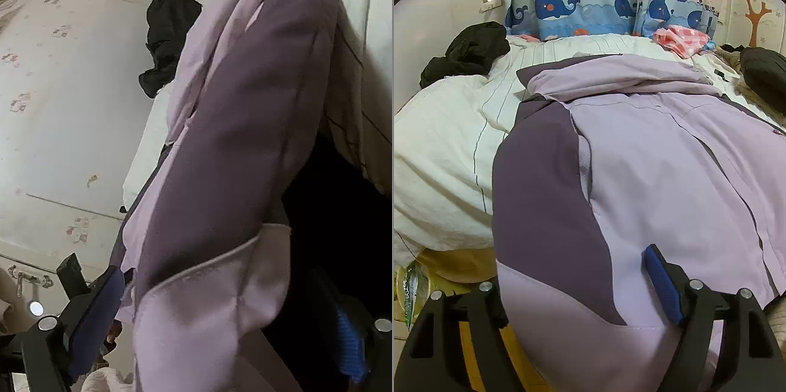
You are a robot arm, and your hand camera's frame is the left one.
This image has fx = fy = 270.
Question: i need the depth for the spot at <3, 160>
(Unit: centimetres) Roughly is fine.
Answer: 109

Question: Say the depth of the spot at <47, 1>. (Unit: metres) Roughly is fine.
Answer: 1.27

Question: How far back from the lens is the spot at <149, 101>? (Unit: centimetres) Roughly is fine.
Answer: 133

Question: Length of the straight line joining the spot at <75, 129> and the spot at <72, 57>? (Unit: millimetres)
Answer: 477

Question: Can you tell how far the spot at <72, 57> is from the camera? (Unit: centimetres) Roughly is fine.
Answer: 127

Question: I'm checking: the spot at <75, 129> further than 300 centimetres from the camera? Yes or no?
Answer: No.

